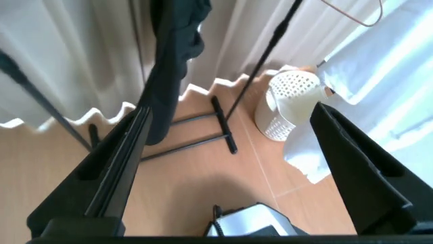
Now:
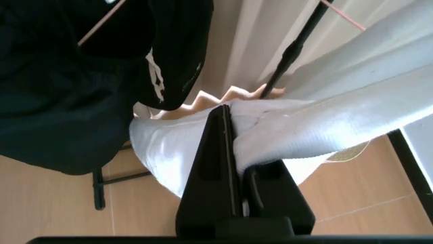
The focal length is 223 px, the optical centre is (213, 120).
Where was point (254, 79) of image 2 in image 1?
[235, 70]
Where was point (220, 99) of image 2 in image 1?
[208, 90]
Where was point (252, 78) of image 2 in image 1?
[234, 69]
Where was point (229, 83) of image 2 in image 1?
[215, 75]
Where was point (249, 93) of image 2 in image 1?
[232, 82]
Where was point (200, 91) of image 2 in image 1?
[189, 85]
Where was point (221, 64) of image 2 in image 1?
[211, 55]
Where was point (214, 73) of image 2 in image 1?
[205, 64]
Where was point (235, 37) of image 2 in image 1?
[226, 29]
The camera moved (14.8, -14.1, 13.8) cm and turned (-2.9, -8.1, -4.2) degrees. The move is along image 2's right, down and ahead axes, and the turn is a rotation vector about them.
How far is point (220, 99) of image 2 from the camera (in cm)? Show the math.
Match in image 1: (208, 90)
Lens distortion: small
Without the rotation = (208, 90) rotated by (2.9, 8.1, 4.2) degrees = (242, 79)
Parallax in x = 242 - 220 = 22 px
Pixels from centre = 242 - 213 = 29 px
Depth = (focal length * move right - pixels from centre * move ahead) / parallax = (223 * 14.8 - 29 * 13.8) / 22 = (3300.4 - 400.2) / 22 = 2900.2 / 22 = 131.8 cm
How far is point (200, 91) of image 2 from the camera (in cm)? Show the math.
Match in image 1: (189, 85)
Lens distortion: small
Without the rotation = (189, 85) rotated by (2.9, 8.1, 4.2) degrees = (224, 73)
Parallax in x = 224 - 200 = 24 px
Pixels from centre = 224 - 213 = 11 px
Depth = (focal length * move right - pixels from centre * move ahead) / parallax = (223 * 14.8 - 11 * 13.8) / 24 = (3300.4 - 151.8) / 24 = 3148.6 / 24 = 131.2 cm
